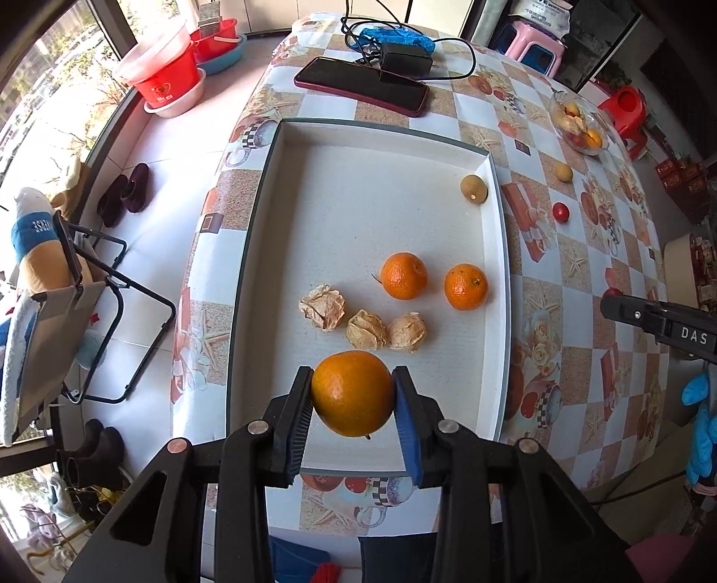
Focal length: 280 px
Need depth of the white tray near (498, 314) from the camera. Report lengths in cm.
It's roughly 20.1 cm from the lens.
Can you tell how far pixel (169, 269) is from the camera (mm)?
I'd say 746 mm.
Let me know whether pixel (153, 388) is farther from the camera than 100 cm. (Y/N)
N.
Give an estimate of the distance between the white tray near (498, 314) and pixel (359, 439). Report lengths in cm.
The distance is about 14.8 cm.
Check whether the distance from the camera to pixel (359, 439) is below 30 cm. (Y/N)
Y.
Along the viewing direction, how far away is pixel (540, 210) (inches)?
The depth is 9.6 in.
